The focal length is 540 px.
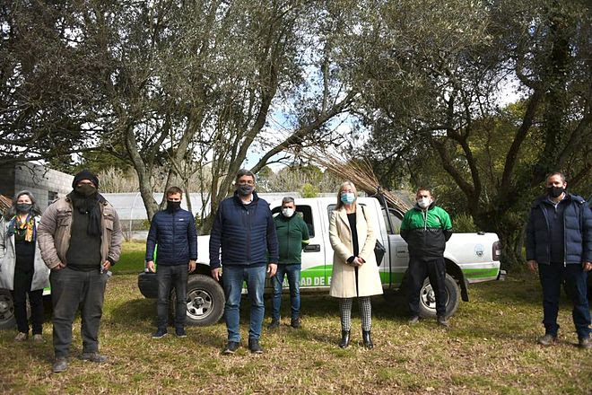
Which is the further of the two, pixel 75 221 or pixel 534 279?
pixel 534 279

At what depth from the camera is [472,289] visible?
995cm

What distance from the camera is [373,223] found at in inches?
229

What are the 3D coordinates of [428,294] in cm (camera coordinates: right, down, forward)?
(178, 131, 729)

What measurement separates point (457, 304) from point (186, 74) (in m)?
6.03

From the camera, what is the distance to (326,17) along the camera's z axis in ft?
36.0

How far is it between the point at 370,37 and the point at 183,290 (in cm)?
612

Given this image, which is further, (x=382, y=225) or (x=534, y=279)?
(x=534, y=279)

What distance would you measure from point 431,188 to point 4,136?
14249mm

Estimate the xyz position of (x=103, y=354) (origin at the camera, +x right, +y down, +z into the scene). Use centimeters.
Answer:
(-203, 165, 569)

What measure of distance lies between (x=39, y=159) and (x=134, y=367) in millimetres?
7754

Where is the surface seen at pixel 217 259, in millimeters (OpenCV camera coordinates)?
(-811, 644, 5582)

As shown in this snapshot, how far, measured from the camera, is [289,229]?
22.1 ft

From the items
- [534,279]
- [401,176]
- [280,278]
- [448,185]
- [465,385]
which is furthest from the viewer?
[448,185]

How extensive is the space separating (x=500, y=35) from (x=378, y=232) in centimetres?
558

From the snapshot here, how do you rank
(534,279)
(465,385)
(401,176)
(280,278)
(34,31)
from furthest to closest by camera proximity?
1. (401,176)
2. (534,279)
3. (34,31)
4. (280,278)
5. (465,385)

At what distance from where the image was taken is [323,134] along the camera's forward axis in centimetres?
1229

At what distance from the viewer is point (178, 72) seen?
959 cm

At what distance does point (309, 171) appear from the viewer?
1190cm

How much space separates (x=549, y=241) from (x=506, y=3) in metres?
6.25

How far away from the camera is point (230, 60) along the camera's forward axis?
9914mm

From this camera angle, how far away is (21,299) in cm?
611

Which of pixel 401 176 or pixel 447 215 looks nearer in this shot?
pixel 447 215
